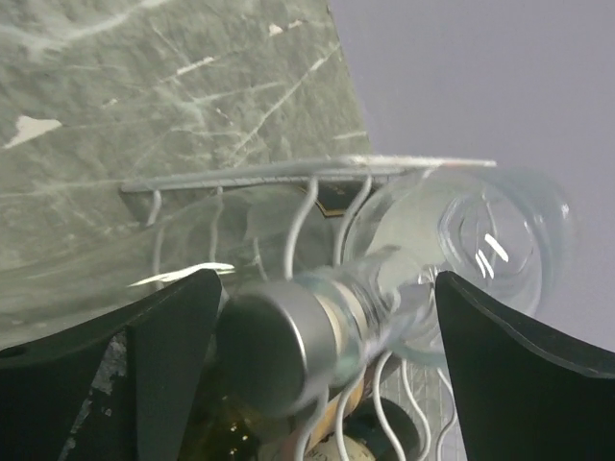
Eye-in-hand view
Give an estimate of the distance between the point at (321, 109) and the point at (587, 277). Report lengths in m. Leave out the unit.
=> 0.323
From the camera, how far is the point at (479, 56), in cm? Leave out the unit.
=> 35.0
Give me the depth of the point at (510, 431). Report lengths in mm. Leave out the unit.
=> 80
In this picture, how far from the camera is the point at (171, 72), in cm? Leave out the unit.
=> 25.6
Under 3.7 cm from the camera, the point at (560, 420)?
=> no
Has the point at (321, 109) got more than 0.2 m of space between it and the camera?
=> yes
